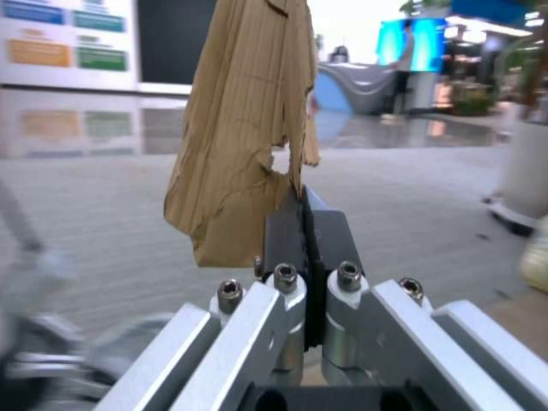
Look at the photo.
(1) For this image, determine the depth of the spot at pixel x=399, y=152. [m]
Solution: Roughly 3.34 metres
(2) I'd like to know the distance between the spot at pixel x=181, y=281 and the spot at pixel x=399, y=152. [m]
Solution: Roughly 3.04 metres
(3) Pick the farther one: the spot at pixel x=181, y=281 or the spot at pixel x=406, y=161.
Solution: The spot at pixel x=406, y=161
